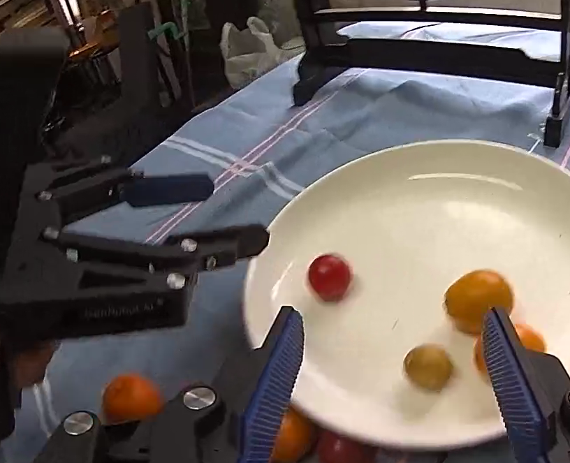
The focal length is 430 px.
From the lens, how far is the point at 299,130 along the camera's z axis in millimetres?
505

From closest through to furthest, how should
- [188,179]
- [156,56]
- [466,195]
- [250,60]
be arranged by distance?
[188,179]
[466,195]
[250,60]
[156,56]

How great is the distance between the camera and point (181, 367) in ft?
0.998

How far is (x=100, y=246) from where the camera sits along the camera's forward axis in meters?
0.169

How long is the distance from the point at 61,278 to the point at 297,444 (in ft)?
0.483

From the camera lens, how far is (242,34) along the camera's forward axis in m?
1.335

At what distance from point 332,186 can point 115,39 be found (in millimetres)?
2891

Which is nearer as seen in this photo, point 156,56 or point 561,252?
point 561,252

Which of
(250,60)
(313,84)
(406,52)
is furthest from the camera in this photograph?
(250,60)

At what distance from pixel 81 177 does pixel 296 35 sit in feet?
4.883

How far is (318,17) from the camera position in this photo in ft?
1.755

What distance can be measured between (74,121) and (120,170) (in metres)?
3.791

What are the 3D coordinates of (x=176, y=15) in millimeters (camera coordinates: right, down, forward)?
(-540, -941, 1733)

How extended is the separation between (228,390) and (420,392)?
17.2cm

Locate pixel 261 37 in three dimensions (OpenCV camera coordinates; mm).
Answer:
(-98, -602, 1263)

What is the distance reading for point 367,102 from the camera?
1.658 feet

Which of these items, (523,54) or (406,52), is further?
(406,52)

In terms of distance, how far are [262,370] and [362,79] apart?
528 mm

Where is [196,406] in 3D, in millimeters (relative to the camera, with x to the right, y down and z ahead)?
(-19, 35, 81)

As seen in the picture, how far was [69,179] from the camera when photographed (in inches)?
8.72

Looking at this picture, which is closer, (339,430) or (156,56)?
(339,430)

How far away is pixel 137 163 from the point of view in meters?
0.574

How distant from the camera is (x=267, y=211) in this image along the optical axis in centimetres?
40.7
